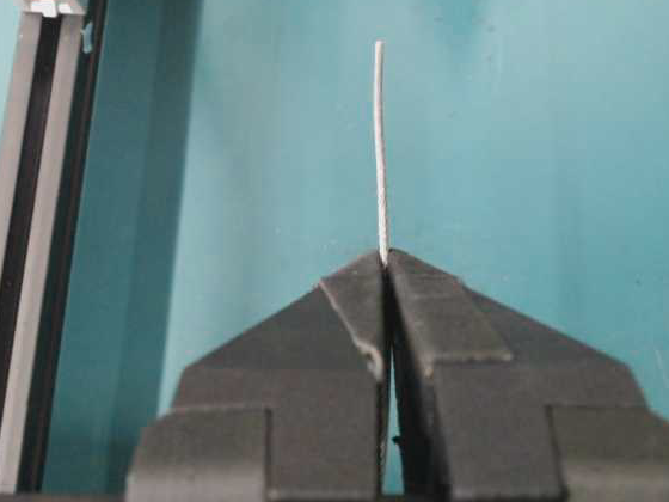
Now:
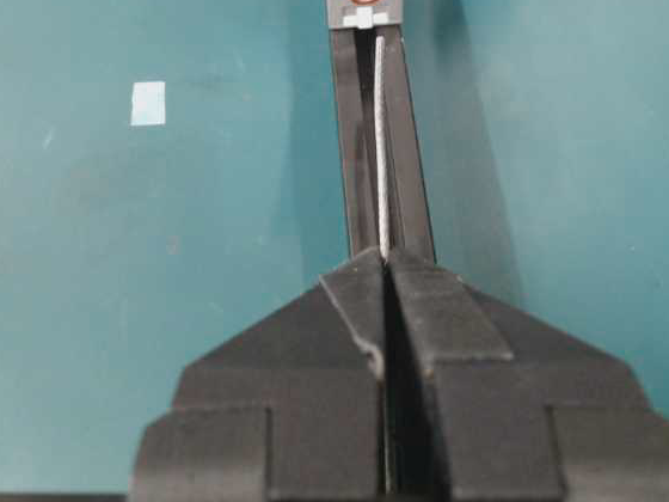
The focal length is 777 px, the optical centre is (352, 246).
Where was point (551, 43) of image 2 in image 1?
[271, 19]
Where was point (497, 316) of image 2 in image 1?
on the gripper
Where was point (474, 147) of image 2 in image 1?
[174, 115]
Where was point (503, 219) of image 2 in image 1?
[180, 186]
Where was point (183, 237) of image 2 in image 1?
out of view
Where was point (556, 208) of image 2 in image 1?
[226, 182]
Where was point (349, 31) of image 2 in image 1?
[37, 16]
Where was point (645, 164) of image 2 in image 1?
[315, 152]
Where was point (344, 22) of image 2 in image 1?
[32, 7]
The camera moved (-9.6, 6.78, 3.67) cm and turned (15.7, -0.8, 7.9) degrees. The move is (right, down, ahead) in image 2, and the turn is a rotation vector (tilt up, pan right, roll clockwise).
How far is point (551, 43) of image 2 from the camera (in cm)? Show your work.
Same point in image 1: (271, 19)
Lens distortion: small
With the camera's turn undone = (271, 19) rotated by (-15.7, 0.8, -7.9) degrees = (270, 249)
Shift in x = 270 − 551 = -281 px
Pixels from centre = 270 − 352 = -82 px
Depth = (focal length × move right − pixels from centre × move ahead) ÷ shift = (777 × (-9.6) − (-82) × 3.67) ÷ (-281) = (-7459.2 − (-300.94)) ÷ (-281) = -7158.26 ÷ (-281) = 25.5 cm
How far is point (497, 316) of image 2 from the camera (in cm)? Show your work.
Same point in image 1: it moves with the camera, so can't triangulate
Depth ≈ 10.4 cm
